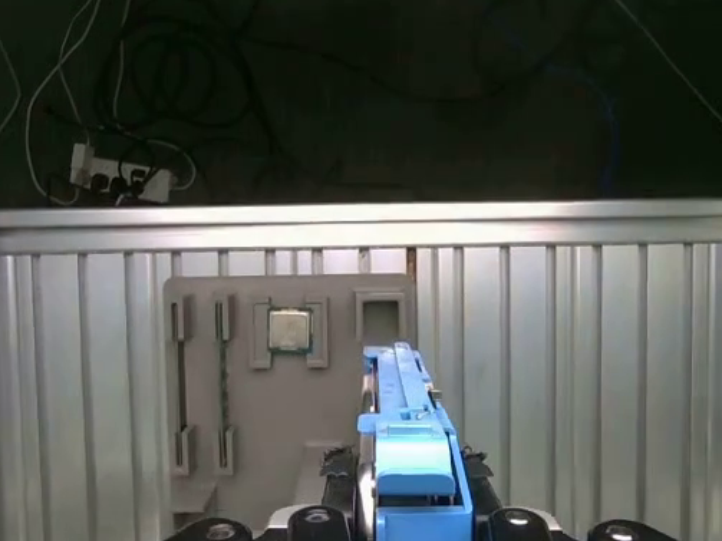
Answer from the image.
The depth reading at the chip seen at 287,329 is 18.0 in.
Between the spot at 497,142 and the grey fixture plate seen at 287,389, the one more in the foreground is the grey fixture plate seen at 287,389.
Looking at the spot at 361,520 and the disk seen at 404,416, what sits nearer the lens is the spot at 361,520.
